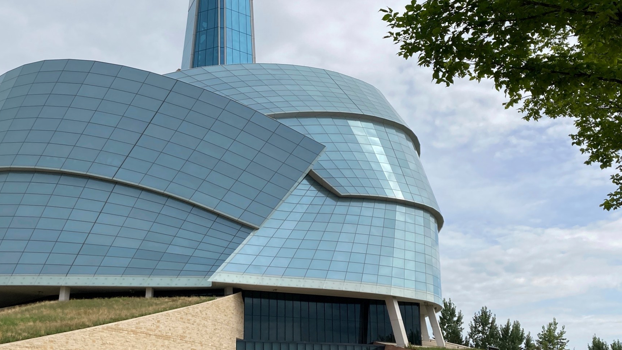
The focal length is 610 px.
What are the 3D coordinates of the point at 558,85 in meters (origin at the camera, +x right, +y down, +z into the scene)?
(3.56, -1.29, 8.90)

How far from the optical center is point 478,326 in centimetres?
5560

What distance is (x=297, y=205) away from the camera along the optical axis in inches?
1431

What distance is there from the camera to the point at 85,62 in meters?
36.4

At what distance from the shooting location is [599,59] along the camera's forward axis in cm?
1013

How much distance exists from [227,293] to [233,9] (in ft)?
167

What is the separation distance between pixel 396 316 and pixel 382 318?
1.76 m

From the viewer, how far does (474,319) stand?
183ft

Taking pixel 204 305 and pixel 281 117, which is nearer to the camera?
pixel 204 305

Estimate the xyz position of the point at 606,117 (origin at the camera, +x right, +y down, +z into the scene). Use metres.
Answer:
(6.67, -1.29, 14.00)

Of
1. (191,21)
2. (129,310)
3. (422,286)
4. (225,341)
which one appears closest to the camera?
(129,310)

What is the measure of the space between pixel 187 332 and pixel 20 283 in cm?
1081

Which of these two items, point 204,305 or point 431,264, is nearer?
point 204,305

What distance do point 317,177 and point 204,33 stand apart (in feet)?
142

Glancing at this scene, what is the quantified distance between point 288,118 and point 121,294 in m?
15.3

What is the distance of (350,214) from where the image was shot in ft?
120

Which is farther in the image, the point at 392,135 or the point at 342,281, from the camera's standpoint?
the point at 392,135

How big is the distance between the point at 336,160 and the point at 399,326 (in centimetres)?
1073

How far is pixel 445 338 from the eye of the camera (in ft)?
191

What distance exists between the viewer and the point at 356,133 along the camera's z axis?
41.1m

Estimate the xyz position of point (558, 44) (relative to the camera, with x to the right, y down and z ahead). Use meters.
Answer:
(5.41, -2.85, 13.52)

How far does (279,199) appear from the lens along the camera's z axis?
118 ft

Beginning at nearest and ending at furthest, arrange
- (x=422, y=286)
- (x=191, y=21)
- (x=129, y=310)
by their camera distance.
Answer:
1. (x=129, y=310)
2. (x=422, y=286)
3. (x=191, y=21)
